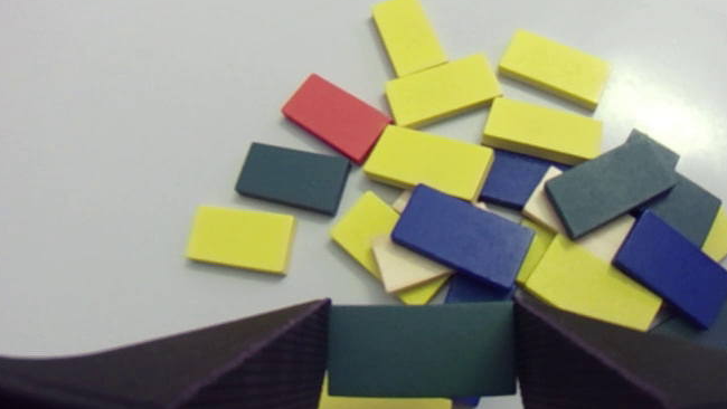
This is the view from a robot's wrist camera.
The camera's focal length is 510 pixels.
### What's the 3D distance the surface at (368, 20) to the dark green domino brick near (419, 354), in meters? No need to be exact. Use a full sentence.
Between the surface at (368, 20) and the dark green domino brick near (419, 354), the distance is 0.15 m.

